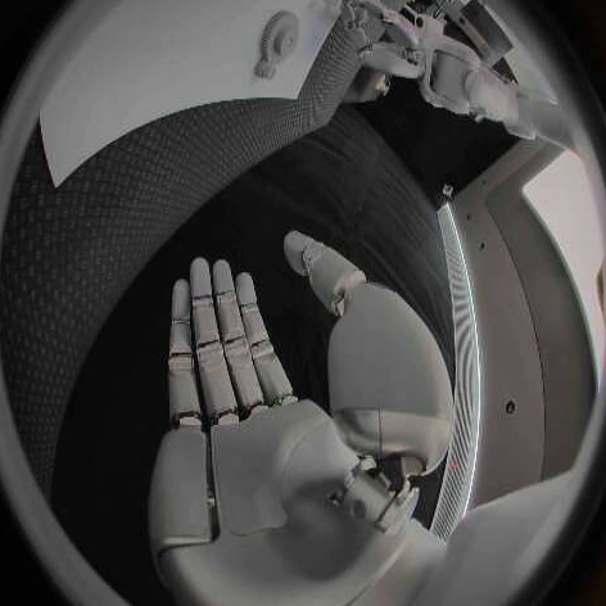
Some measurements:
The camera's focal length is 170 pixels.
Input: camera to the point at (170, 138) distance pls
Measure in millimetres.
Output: I'd estimate 113 millimetres.
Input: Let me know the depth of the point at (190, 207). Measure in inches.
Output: 8.6 inches.
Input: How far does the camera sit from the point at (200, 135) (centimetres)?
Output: Around 15.0 centimetres.
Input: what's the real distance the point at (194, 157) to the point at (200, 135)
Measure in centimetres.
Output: roughly 2.5 centimetres
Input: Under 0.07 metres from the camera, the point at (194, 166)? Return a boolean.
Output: False
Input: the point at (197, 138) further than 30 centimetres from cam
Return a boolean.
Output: False
